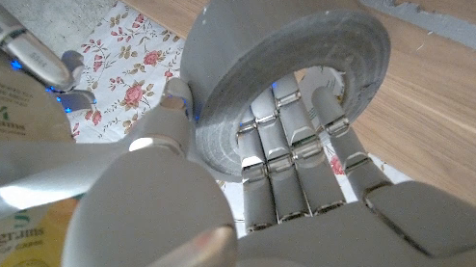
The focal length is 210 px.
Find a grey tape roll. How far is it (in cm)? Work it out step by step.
Location: (274, 28)
Endpoints: (193, 102), (365, 12)
Size in the image = √((365 − 193)² + (102 − 12)²) = 194 px
Physical size ≈ 8.3 cm
Depth = focal length × physical size / size in the image = 210 × 8.3 / 194 = 9.0 cm
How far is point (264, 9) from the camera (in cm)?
8.8
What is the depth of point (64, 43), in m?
0.739
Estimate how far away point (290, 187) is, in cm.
10.5
